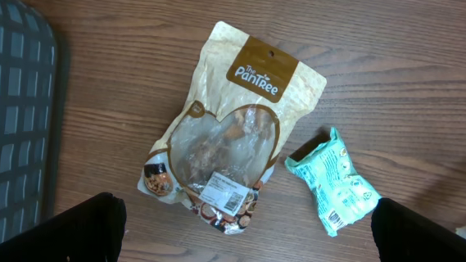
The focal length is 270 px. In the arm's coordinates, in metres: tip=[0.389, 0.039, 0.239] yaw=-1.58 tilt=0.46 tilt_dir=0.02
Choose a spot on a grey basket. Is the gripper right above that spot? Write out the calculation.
Grey basket: at (20, 44)
Going straight down, the gripper lands at: (247, 144)
Error right in the image ~ -0.216 m
Error up in the image ~ 0.099 m
Image right, in the arm's axes = (cos(yaw), sin(yaw)) = (cos(-1.58), sin(-1.58)) = (-0.009, -1.000)
Image up, in the arm's axes = (-sin(yaw), cos(yaw)) = (1.000, -0.009)
Move = error right * image right + error up * image up = -0.216 * (-0.009, -1.000) + 0.099 * (1.000, -0.009) = (0.101, 0.215) m
New position = tip + move = (0.389, 0.039) + (0.101, 0.215) = (0.490, 0.254) m
Distance to move = sqrt(0.101**2 + 0.215**2) = 0.238 m
Lined up (within 0.02 m)? 0.238 >= 0.02, so no
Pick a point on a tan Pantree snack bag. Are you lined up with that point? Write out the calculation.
Tan Pantree snack bag: at (256, 89)
Going straight down, the gripper lands at: (247, 144)
Error right in the image ~ 0.010 m
Error up in the image ~ 0.063 m
Image right, in the arm's axes = (cos(yaw), sin(yaw)) = (cos(-1.58), sin(-1.58)) = (-0.009, -1.000)
Image up, in the arm's axes = (-sin(yaw), cos(yaw)) = (1.000, -0.009)
Move = error right * image right + error up * image up = 0.010 * (-0.009, -1.000) + 0.063 * (1.000, -0.009) = (0.063, -0.011) m
New position = tip + move = (0.389, 0.039) + (0.063, -0.011) = (0.452, 0.028) m
Distance to move = sqrt(0.063**2 + (-0.011)**2) = 0.064 m
Lined up (within 0.02 m)? 0.064 >= 0.02, so no
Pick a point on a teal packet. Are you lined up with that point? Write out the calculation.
Teal packet: at (347, 196)
Going straight down, the gripper lands at: (247, 144)
Error right in the image ~ 0.119 m
Error up in the image ~ -0.060 m
Image right, in the arm's axes = (cos(yaw), sin(yaw)) = (cos(-1.58), sin(-1.58)) = (-0.009, -1.000)
Image up, in the arm's axes = (-sin(yaw), cos(yaw)) = (1.000, -0.009)
Move = error right * image right + error up * image up = 0.119 * (-0.009, -1.000) + (-0.060) * (1.000, -0.009) = (-0.061, -0.118) m
New position = tip + move = (0.389, 0.039) + (-0.061, -0.118) = (0.328, -0.079) m
Distance to move = sqrt((-0.061)**2 + (-0.118)**2) = 0.133 m
Lined up (within 0.02 m)? 0.133 >= 0.02, so no
